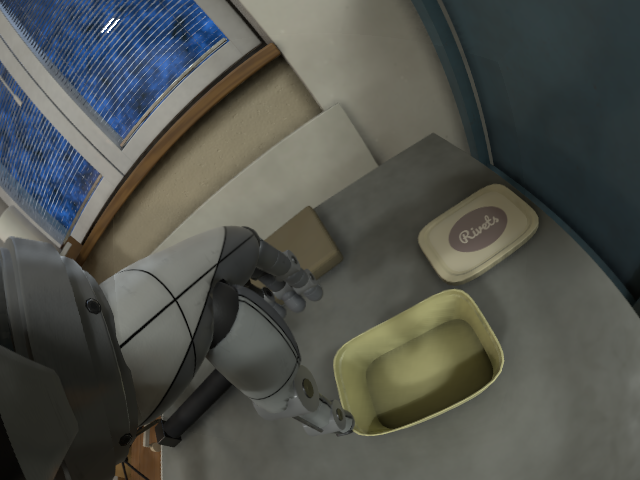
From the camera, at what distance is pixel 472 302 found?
173 millimetres

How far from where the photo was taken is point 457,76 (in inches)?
18.48

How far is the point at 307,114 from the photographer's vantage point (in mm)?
584

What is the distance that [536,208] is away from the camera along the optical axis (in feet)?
0.752

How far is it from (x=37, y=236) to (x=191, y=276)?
0.828 m

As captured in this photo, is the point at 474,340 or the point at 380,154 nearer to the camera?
the point at 474,340

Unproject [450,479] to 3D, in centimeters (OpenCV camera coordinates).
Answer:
(10.7, 19.6, 13.2)

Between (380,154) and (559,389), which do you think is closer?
(559,389)

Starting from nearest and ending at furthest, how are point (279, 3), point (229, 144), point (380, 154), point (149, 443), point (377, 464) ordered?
point (377, 464)
point (279, 3)
point (229, 144)
point (380, 154)
point (149, 443)

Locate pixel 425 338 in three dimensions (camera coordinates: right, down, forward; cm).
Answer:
(10.2, 9.5, 22.9)

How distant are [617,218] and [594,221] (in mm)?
73

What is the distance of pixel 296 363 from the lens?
0.092m

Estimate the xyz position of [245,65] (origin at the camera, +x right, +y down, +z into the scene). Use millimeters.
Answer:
(-153, -359, 445)

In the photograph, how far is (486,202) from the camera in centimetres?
26.9

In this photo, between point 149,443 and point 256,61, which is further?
point 149,443

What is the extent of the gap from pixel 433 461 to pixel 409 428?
40 mm

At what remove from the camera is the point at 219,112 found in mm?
536

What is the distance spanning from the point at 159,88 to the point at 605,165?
2.152 meters

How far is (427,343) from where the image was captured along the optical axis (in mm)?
225

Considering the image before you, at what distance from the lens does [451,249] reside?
0.264 metres

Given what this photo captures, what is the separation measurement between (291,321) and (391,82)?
1.827 ft

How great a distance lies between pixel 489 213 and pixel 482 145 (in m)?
0.482

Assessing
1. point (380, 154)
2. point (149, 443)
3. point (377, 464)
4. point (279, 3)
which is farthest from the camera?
point (149, 443)
